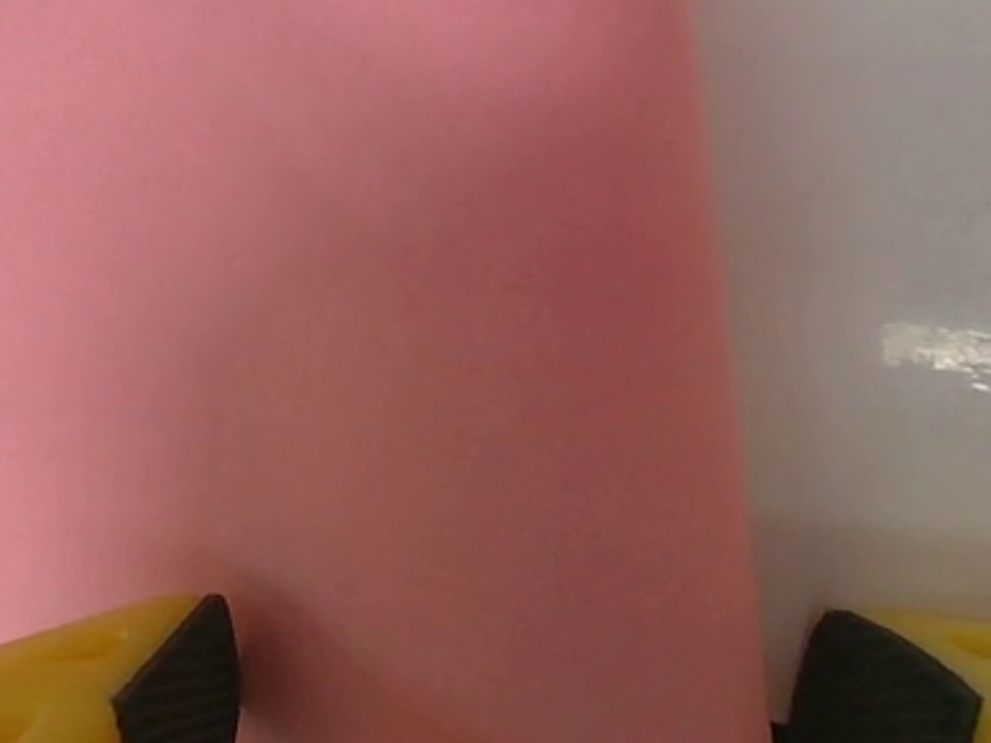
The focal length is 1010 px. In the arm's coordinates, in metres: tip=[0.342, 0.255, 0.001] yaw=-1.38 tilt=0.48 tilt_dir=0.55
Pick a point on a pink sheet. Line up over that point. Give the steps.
Pink sheet: pixel (274, 93)
Spot straight below the gripper: (537, 643)
Error right in the picture ≈ -0.020 m
Error up in the picture ≈ 0.051 m
Picture right, in the arm's axes = (cos(yaw), sin(yaw)) = (cos(-1.38), sin(-1.38)) = (0.190, -0.982)
Picture up, in the arm's axes = (-sin(yaw), cos(yaw)) = (0.982, 0.190)
Move = error right × picture right + error up × picture up = -0.020 × (0.190, -0.982) + 0.051 × (0.982, 0.190) = (0.046, 0.029) m
Target = tip + move = (0.342, 0.255) + (0.046, 0.029) = (0.388, 0.284) m
Distance to move = √(0.046² + 0.029²) = 0.054 m
Lined up before the move (within 0.02 m)? 0.054 ≥ 0.02, so no
